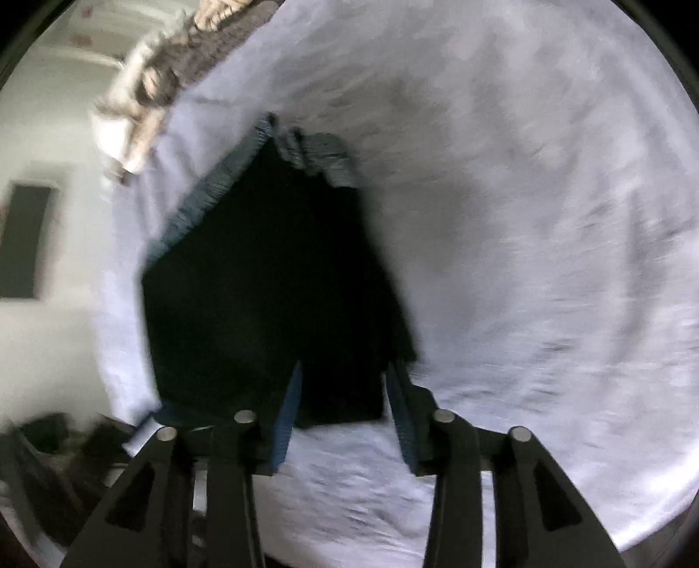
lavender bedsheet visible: true
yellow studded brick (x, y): not found
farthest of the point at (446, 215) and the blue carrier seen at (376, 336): blue carrier not found
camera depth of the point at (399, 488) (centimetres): 12.8
